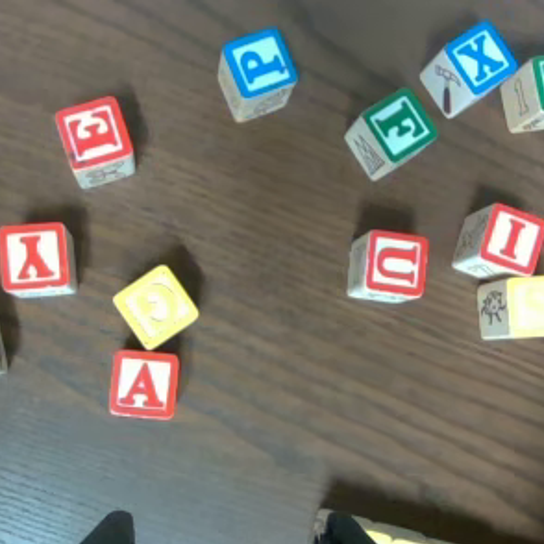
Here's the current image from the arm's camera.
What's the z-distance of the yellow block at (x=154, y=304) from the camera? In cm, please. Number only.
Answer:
28.2
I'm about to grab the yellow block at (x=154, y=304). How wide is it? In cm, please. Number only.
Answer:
2.9
